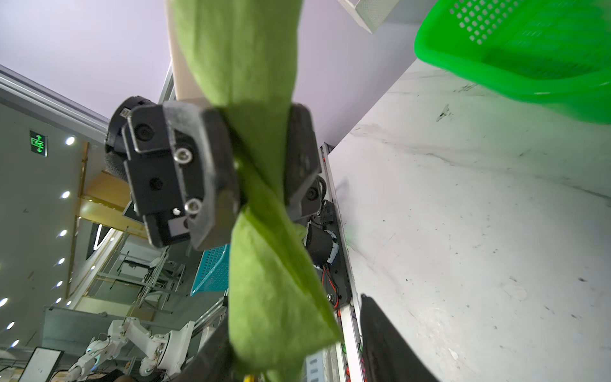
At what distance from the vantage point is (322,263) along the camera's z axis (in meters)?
0.392

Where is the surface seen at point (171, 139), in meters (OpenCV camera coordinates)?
(-0.059, -0.021, 0.094)

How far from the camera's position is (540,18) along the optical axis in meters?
0.268

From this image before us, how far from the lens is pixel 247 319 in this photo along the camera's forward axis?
61mm

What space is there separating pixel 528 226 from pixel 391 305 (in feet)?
0.545

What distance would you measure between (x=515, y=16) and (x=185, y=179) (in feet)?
1.476

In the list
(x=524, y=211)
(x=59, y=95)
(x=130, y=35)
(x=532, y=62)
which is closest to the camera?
(x=524, y=211)

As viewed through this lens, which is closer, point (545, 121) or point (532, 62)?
point (545, 121)

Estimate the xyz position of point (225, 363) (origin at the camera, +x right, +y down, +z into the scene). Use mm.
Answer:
(-24, 49, 67)

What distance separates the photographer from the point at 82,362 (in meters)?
0.633

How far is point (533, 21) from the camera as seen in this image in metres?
0.274

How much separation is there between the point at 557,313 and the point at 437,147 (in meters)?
0.213

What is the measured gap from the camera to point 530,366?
17.6cm

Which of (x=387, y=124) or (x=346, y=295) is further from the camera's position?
(x=387, y=124)

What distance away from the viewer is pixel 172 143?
0.095m

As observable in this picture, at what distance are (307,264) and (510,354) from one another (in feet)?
0.795

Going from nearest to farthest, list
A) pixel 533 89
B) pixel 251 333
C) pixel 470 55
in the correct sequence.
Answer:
pixel 251 333 < pixel 533 89 < pixel 470 55

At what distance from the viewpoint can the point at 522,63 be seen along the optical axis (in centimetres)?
26.6

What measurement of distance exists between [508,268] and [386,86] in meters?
0.442

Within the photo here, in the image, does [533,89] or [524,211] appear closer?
[533,89]

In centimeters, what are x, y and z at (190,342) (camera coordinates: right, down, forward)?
(-42.8, 53.0, 81.5)

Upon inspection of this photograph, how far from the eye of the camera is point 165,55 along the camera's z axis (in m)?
0.456

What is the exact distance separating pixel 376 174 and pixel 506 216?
0.202 metres
